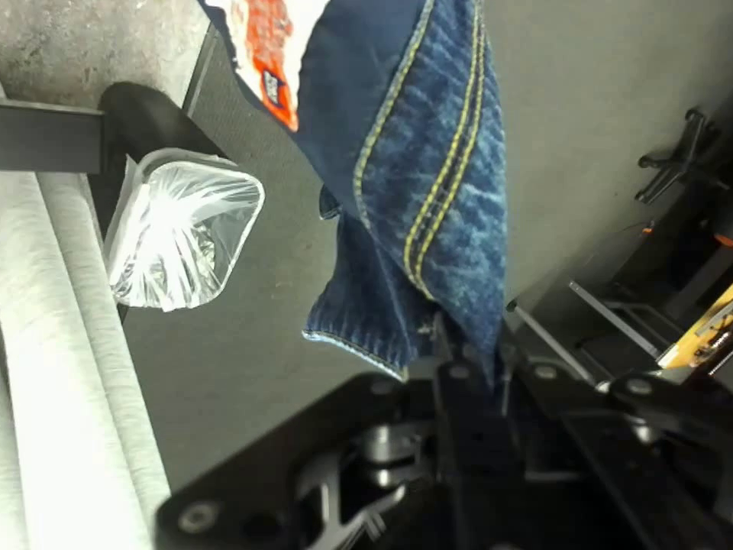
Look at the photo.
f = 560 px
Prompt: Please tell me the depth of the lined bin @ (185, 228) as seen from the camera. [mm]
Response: about 1372mm

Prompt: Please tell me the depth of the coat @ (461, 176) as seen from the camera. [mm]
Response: about 143mm

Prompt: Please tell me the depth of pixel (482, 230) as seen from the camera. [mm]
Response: about 148mm

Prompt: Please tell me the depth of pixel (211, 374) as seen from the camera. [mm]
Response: about 2473mm

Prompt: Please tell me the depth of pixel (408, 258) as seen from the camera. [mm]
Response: about 148mm

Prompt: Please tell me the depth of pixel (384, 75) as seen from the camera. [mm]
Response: about 140mm

